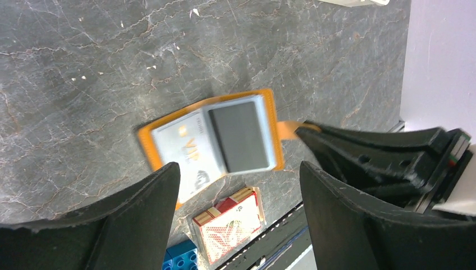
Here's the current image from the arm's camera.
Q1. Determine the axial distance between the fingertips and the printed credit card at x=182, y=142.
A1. about 8.0 cm

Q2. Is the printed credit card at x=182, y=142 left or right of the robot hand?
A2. left

